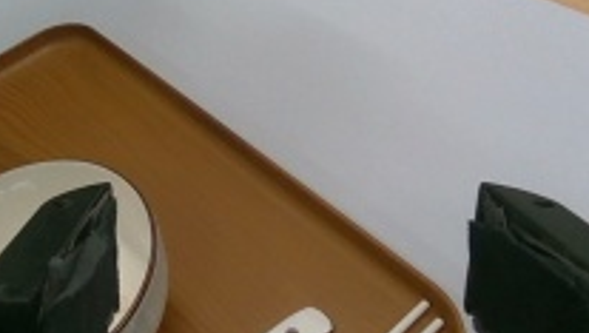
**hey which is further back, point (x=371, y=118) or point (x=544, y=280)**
point (x=371, y=118)

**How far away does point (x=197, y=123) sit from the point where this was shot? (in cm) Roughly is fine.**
Close to 38 centimetres.

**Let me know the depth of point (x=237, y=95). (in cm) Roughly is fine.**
That's 40 centimetres.

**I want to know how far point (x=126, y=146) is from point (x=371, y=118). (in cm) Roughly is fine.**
Close to 15 centimetres.

